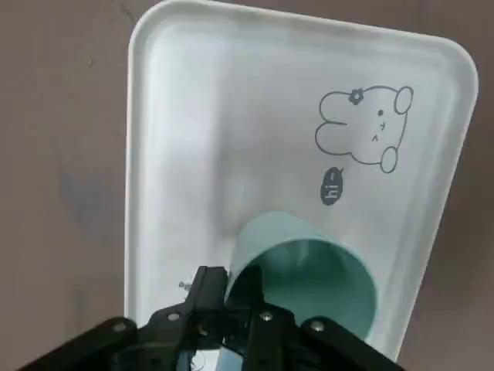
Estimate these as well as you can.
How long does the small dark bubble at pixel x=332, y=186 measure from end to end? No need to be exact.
3 centimeters
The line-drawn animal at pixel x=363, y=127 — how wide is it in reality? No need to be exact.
6 centimeters
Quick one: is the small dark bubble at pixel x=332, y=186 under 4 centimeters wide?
yes
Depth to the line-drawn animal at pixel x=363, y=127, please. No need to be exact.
20 centimeters
